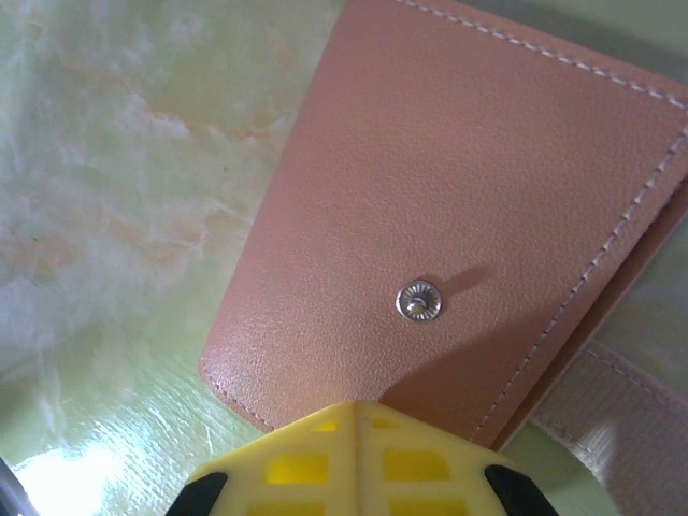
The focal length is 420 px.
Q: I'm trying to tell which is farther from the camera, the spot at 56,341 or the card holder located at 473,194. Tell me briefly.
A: That's the spot at 56,341.
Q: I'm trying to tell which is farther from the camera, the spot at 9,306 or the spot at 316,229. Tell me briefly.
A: That's the spot at 9,306.
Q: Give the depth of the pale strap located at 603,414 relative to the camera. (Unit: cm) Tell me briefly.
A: 8.0 centimeters.
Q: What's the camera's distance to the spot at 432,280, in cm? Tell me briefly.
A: The spot at 432,280 sits about 8.4 centimeters away.
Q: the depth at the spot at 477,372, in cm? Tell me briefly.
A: It's roughly 8.2 centimeters from the lens.
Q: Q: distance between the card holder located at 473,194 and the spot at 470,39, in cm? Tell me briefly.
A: roughly 2.9 centimeters
